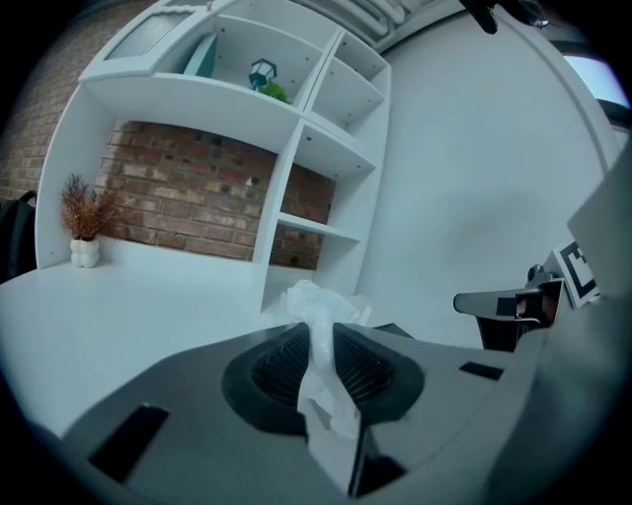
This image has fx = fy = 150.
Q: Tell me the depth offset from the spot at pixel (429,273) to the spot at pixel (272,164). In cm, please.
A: 13.3 cm
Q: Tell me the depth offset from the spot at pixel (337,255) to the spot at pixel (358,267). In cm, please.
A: -7.4 cm
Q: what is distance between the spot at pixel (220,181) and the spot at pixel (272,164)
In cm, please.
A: 22.0 cm
